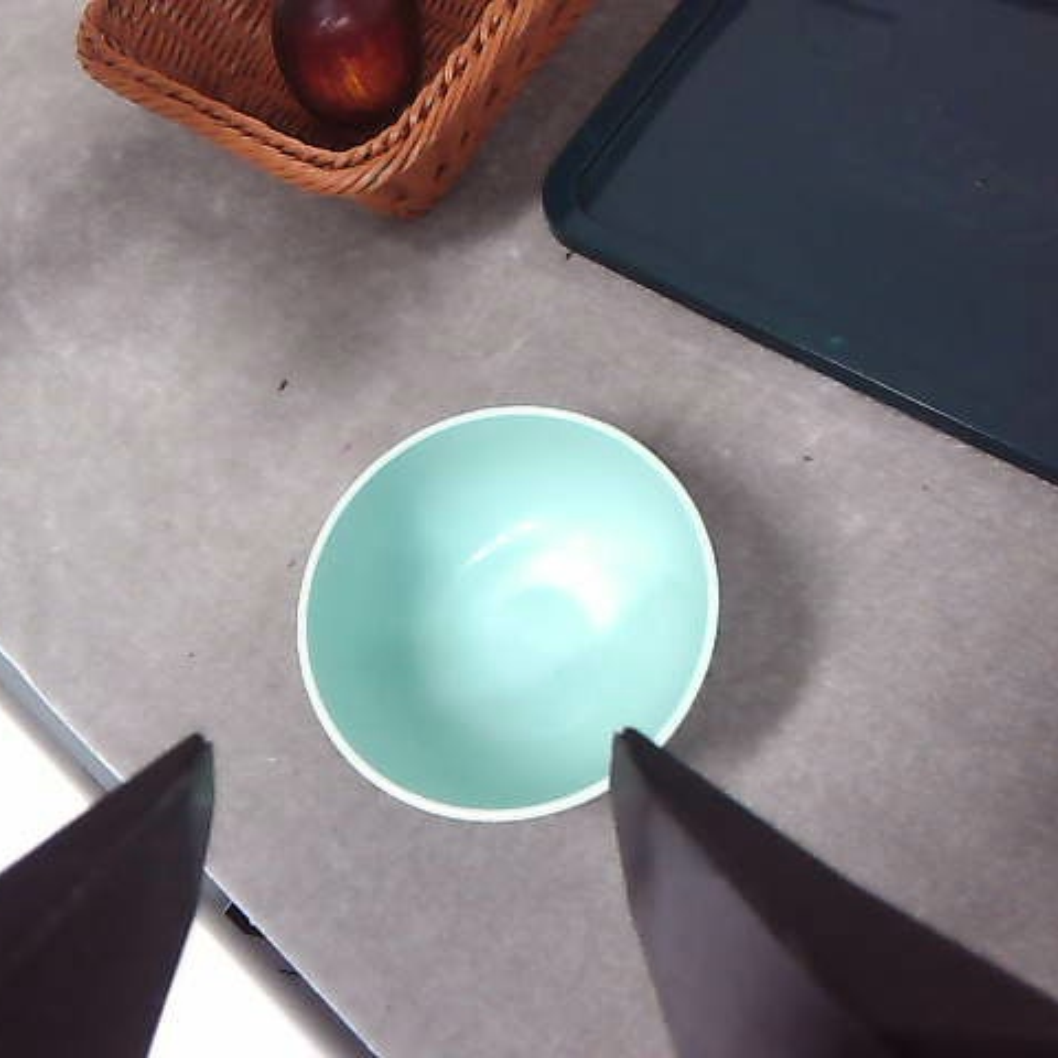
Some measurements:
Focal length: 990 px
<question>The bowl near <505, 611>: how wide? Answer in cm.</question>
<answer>11.7 centimeters, roughly.</answer>
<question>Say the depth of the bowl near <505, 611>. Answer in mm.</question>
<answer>Roughly 335 millimeters from the viewpoint.</answer>
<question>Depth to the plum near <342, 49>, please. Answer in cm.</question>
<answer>Roughly 37.8 centimeters.</answer>
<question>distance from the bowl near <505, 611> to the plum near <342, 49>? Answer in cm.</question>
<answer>About 22.1 centimeters.</answer>
